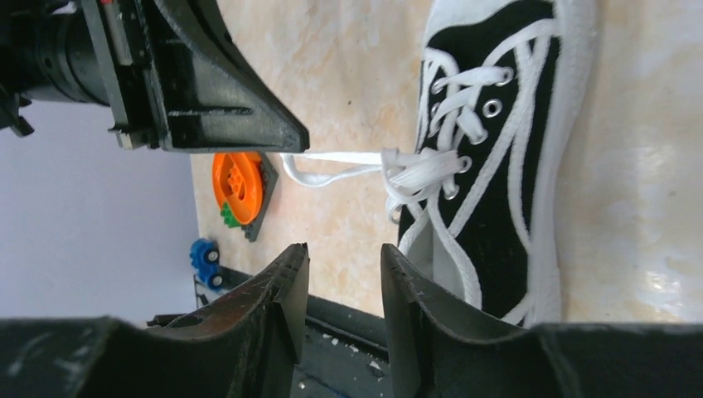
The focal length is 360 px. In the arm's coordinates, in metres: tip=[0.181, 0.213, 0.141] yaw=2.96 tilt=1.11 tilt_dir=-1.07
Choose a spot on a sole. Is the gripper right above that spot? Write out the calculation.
Sole: at (567, 103)
Spot straight below the gripper: (436, 234)
Gap right in the image ≈ 0.044 m
Gap up in the image ≈ 0.066 m
Image right, in the arm's axes = (cos(yaw), sin(yaw)) = (cos(2.96), sin(2.96)) = (-0.984, 0.181)
Image up, in the arm's axes = (-sin(yaw), cos(yaw)) = (-0.181, -0.984)
Move = gap right · image right + gap up · image up = 0.044 · (-0.984, 0.181) + 0.066 · (-0.181, -0.984) = (-0.055, -0.057) m
New position = tip + move = (0.181, 0.213) + (-0.055, -0.057) = (0.126, 0.156) m
Distance to move = √((-0.055)² + (-0.057)²) = 0.079 m
Lined up (within 0.02 m)? 0.079 ≥ 0.02, so no
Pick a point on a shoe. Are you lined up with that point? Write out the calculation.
Shoe: at (508, 54)
Spot straight below the gripper: (436, 234)
Gap right in the image ≈ 0.027 m
Gap up in the image ≈ 0.088 m
Image right, in the arm's axes = (cos(yaw), sin(yaw)) = (cos(2.96), sin(2.96)) = (-0.984, 0.181)
Image up, in the arm's axes = (-sin(yaw), cos(yaw)) = (-0.181, -0.984)
Move = gap right · image right + gap up · image up = 0.027 · (-0.984, 0.181) + 0.088 · (-0.181, -0.984) = (-0.042, -0.082) m
New position = tip + move = (0.181, 0.213) + (-0.042, -0.082) = (0.139, 0.131) m
Distance to move = √((-0.042)² + (-0.082)²) = 0.092 m
Lined up (within 0.02 m)? 0.092 ≥ 0.02, so no
